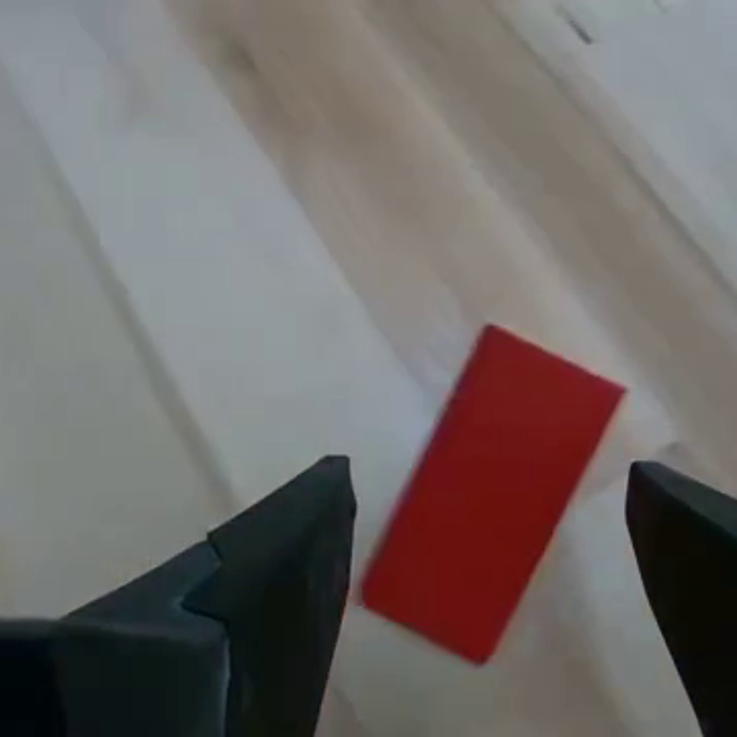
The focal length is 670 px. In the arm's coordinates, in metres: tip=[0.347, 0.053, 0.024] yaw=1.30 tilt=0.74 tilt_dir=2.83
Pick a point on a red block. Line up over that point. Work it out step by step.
Red block: pixel (531, 408)
Going straight down, the gripper lands at: (495, 510)
Gap right in the image: about 0.007 m
Gap up in the image: about 0.017 m
Image right, in the arm's axes = (cos(yaw), sin(yaw)) = (cos(1.30), sin(1.30)) = (0.267, 0.964)
Image up, in the arm's axes = (-sin(yaw), cos(yaw)) = (-0.964, 0.267)
Move = gap right * image right + gap up * image up = 0.007 * (0.267, 0.964) + 0.017 * (-0.964, 0.267) = (-0.015, 0.011) m
New position = tip + move = (0.347, 0.053) + (-0.015, 0.011) = (0.332, 0.064) m
Distance to move = sqrt((-0.015)^2 + 0.011^2) = 0.019 m
Lined up before moving (within 0.02 m)? 0.019 < 0.02, so yes
